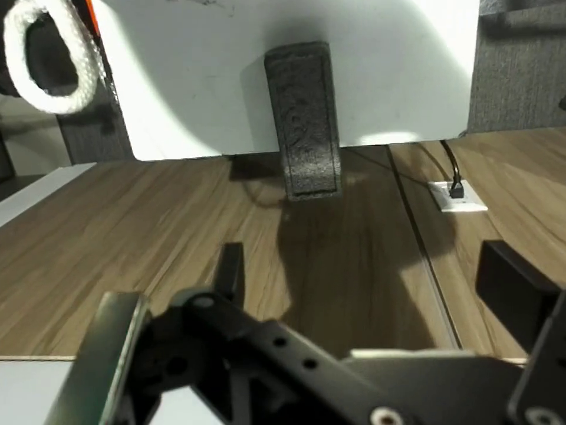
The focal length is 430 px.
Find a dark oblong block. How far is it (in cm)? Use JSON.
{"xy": [305, 118], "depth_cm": 33.8}
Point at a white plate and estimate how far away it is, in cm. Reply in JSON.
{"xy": [398, 88], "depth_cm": 35.0}
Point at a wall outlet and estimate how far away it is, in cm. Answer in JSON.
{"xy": [457, 203], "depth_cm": 83.6}
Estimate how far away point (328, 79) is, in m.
0.322
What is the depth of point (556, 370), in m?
0.083
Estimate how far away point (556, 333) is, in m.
0.095
